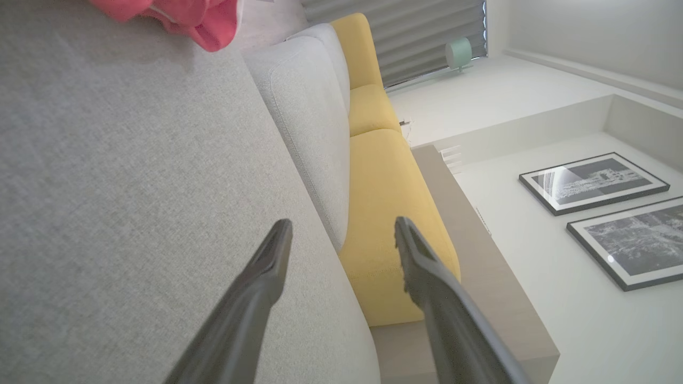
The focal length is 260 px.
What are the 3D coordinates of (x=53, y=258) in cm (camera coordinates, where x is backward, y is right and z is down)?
(-11.1, -13.0, 2.5)

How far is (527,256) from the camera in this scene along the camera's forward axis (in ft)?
4.25

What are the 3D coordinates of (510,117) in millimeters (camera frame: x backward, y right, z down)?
(-1909, 1262, -642)

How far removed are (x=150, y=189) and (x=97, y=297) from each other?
0.07 m

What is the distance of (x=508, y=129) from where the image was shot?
74.99 inches

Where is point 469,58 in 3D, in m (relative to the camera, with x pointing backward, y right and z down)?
(-2.846, 1.428, -1.618)

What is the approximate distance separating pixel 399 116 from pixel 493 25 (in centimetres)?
195.4

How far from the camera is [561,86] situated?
2054mm

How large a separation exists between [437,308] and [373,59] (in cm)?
297.8

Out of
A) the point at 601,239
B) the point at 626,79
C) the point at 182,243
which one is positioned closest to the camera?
the point at 182,243

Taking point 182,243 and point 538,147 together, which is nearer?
point 182,243

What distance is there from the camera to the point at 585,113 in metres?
1.82

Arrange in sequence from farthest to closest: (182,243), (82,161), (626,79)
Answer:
(626,79) > (182,243) > (82,161)

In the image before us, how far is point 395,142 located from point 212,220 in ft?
4.50

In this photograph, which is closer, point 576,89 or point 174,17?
point 174,17

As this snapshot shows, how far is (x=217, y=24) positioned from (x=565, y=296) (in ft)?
4.89

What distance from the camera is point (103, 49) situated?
152mm

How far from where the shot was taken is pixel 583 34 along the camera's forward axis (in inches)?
84.30

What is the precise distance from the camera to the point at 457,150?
197.1 centimetres

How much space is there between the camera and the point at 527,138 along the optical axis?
1935 millimetres

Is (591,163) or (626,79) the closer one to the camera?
(591,163)

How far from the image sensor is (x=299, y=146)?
24.04 inches

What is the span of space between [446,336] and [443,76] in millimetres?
3773
